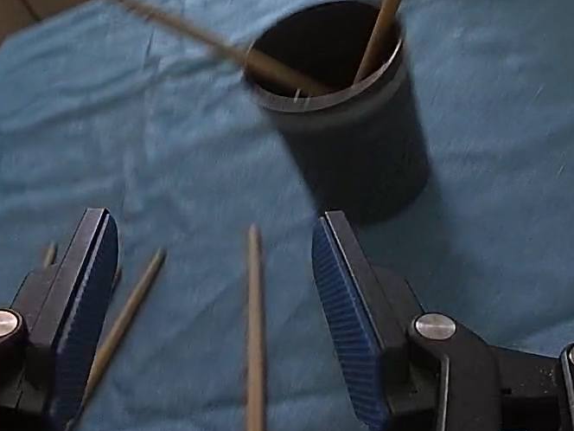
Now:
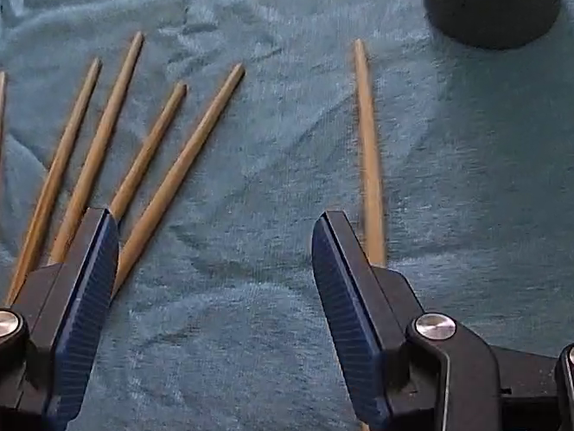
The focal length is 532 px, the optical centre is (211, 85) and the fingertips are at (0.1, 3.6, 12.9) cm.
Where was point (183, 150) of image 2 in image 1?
[117, 319]
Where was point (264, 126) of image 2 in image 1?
[179, 300]
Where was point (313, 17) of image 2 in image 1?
[221, 205]
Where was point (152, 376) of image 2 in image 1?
out of view
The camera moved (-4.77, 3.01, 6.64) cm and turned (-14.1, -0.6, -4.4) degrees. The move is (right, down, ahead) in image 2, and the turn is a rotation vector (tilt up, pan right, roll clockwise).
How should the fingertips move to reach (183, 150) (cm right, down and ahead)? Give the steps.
Match in image 1: (117, 319)
Lens distortion: too large to triangulate
Depth ≈ 25.3 cm
Right of the camera = (x - centre x) * depth / focal length = (183 - 211) * 25.3 / 532 = -1.3 cm
Down from the camera = (y - centre y) * depth / focal length = (150 - 85) * 25.3 / 532 = 3.1 cm
From the fingertips = (right, down, depth) - fingertips = (-1.3, 3.1, 25.3) - (0.1, 3.6, 12.9) = (-1.4, -0.5, 12.4) cm
If I closed now, would that point be between the fingertips? no
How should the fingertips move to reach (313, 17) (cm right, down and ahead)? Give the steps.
Match in image 1: (221, 205)
Lens distortion: small
Without the rotation = (221, 205) rotated by (14.1, 0.6, 4.4) degrees = (222, 73)
Shift in x = 222 - 313 = -91 px
Pixels from centre = 222 - 211 = 11 px
Depth = (focal length * move right - pixels from centre * move ahead) / shift = (532 * (-4.77) - 11 * 6.64) / (-91) = (-2537.64 - 73.04) / (-91) = -2610.68 / (-91) = 28.7 cm
Right of the camera = (x - centre x) * depth / focal length = (313 - 211) * 28.7 / 532 = 5.5 cm
Down from the camera = (y - centre y) * depth / focal length = (17 - 85) * 28.7 / 532 = -3.7 cm
From the fingertips = (right, down, depth) - fingertips = (5.5, -3.7, 28.7) - (0.1, 3.6, 12.9) = (5.4, -7.3, 15.8) cm
If I closed now, would that point be between the fingertips? no
